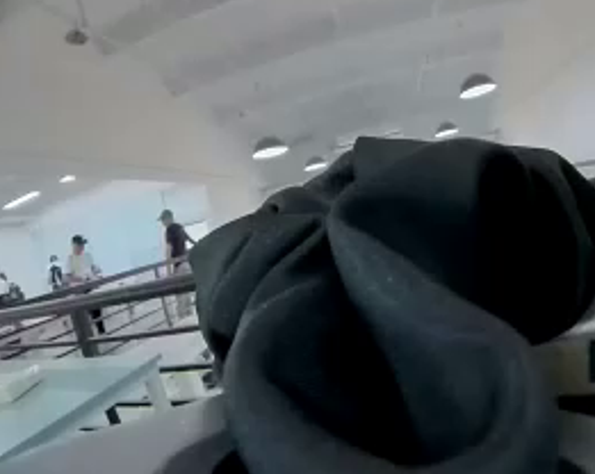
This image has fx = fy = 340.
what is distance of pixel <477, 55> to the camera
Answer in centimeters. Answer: 447.6
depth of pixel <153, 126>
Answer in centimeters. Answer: 480.9
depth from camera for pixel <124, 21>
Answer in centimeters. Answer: 330.5
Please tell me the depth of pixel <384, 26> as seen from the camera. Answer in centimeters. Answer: 398.7
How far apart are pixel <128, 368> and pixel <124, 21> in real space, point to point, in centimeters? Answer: 374.7
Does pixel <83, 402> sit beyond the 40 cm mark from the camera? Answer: yes
